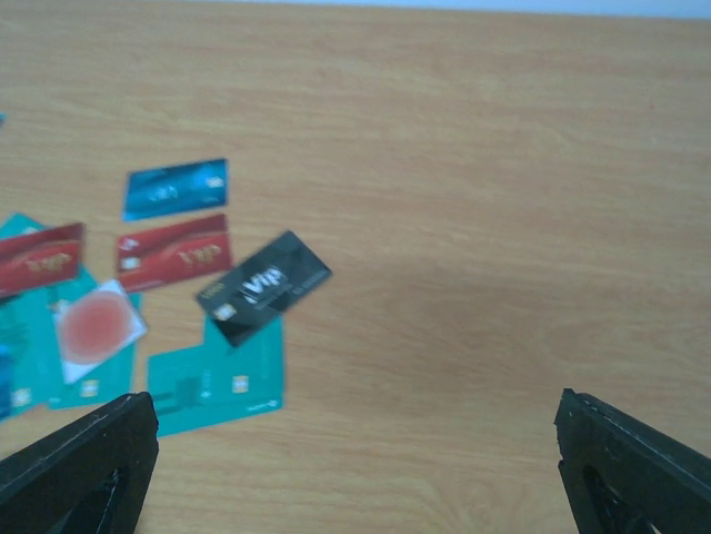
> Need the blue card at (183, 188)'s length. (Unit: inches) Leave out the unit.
3.3
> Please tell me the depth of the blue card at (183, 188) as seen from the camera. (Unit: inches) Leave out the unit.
14.1
